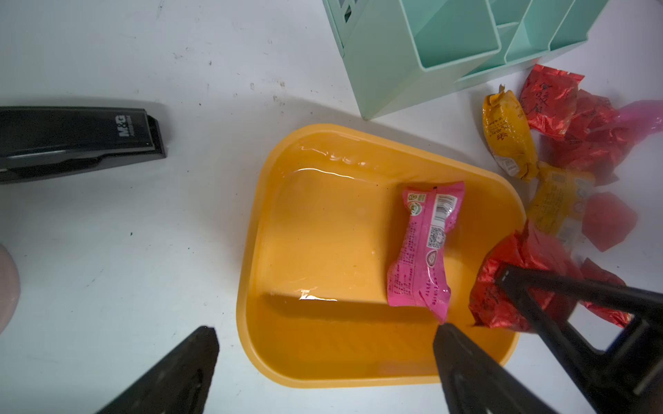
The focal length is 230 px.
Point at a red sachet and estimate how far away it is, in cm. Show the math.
Location: (549, 95)
Edges: (540, 132), (556, 69)
Size in the image = sqrt((556 - 540)**2 + (132 - 69)**2) = 65 px
Physical size ~ 7.9 cm
Depth = focal length * physical size / size in the image = 230 * 7.9 / 65 = 28.0 cm
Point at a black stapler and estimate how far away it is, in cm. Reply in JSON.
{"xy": [54, 141], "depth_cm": 13.6}
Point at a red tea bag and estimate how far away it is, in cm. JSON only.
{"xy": [530, 249], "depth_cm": 16.1}
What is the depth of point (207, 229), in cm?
19.1
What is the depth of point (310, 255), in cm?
21.5
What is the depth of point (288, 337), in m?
0.18
